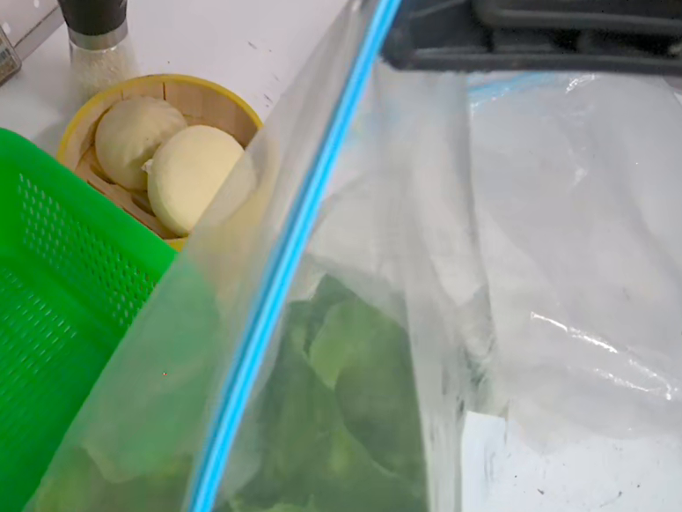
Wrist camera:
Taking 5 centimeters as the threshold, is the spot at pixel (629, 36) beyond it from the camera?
Yes.

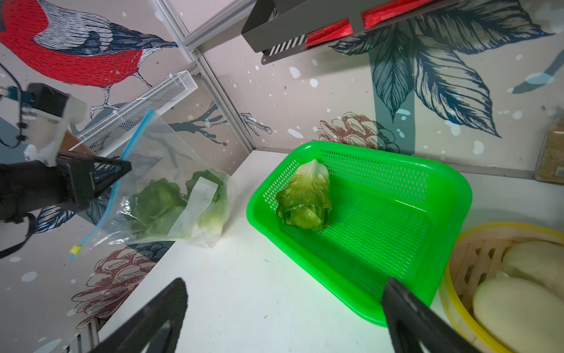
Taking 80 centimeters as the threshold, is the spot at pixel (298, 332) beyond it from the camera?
No.

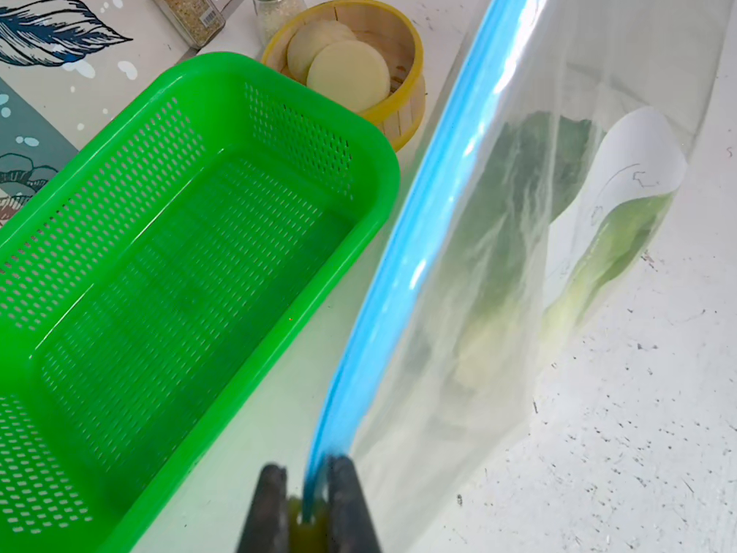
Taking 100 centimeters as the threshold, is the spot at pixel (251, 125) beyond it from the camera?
No.

